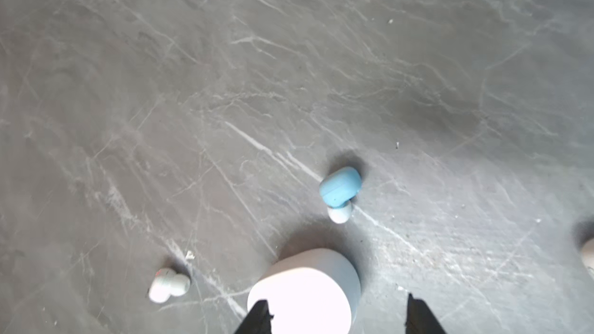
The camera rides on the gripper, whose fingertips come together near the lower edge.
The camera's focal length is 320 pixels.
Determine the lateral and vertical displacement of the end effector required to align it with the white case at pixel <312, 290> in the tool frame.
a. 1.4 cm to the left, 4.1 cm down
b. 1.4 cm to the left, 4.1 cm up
a.
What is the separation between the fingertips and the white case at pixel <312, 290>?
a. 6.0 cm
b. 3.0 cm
a.
